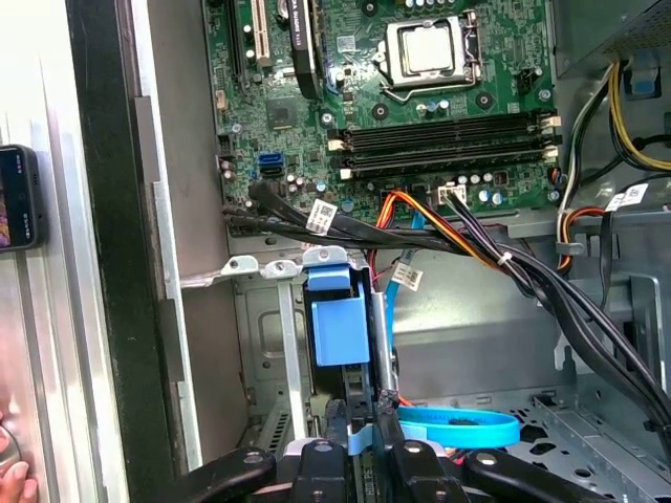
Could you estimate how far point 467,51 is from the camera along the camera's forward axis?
0.971 feet

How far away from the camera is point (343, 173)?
0.286 m

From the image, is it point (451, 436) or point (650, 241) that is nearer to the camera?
point (451, 436)

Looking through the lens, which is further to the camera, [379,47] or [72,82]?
[379,47]

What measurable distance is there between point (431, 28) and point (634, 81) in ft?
0.517

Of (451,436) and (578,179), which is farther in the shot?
(578,179)

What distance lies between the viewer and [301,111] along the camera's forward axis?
0.991 ft

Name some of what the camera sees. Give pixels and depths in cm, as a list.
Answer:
- disk (341, 325): 16.1 cm

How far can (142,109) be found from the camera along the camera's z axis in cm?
15.2

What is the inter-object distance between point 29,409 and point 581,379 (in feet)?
1.432

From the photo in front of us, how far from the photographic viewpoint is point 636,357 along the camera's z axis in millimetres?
205

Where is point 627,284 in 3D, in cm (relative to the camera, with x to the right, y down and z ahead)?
(21.5, 2.1, 30.2)

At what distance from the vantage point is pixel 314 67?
23.8 centimetres

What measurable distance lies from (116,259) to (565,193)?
284 millimetres

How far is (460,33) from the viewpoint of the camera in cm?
29.5

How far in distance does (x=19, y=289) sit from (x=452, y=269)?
0.347 m

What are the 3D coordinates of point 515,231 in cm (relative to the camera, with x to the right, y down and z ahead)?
(13.5, -1.9, 31.1)

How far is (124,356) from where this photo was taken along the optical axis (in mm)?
151
